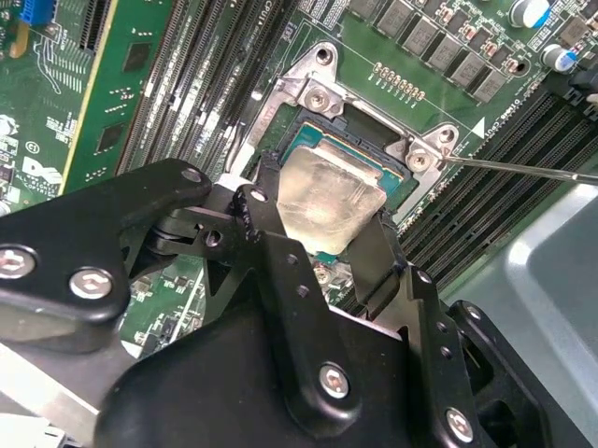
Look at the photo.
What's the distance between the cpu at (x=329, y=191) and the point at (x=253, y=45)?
5.8 cm.
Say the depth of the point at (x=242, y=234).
10.1 cm.
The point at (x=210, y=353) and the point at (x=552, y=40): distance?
14.4 cm.
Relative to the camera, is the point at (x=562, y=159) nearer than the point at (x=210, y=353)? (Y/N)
N.
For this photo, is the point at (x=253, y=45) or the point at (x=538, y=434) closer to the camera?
The point at (x=538, y=434).
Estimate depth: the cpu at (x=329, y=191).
14.2 cm.
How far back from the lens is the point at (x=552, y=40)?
12.3 cm.
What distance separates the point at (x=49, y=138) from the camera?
14.4 cm.
